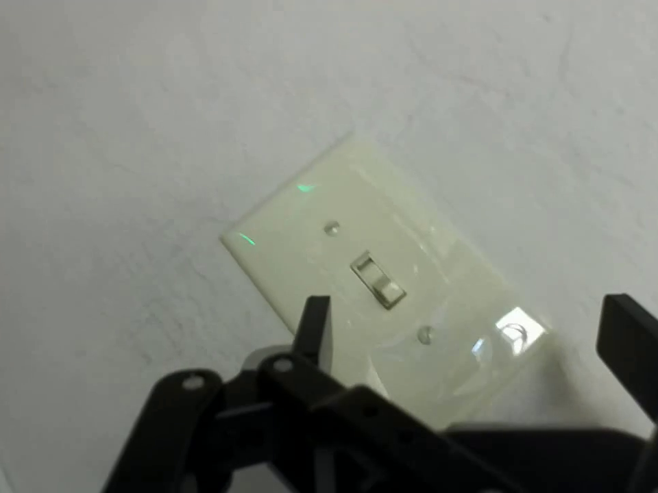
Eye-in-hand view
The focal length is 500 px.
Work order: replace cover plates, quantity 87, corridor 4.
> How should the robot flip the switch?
Push the small lever gently along its slot with a fingertip, without pressing hard on the plate.
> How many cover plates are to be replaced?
87 cover plates
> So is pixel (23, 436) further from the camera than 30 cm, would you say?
nope
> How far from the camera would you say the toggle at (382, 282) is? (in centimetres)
~20.4 cm
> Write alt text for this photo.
A black robot gripper reaches toward a cream-coloured light switch on a pale wall, seen at a tilt.
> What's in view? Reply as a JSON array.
["wall", "wall plate", "toggle switch", "screws", "black gripper"]
